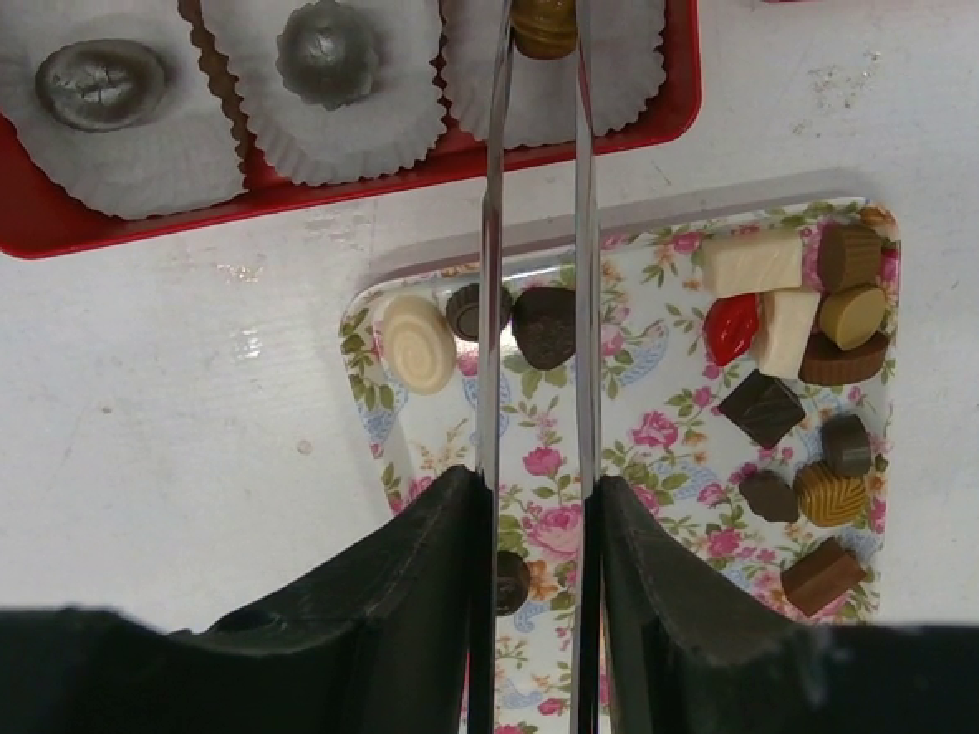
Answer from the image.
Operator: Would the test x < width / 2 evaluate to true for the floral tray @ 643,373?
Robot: No
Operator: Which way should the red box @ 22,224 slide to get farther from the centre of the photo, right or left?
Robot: Left
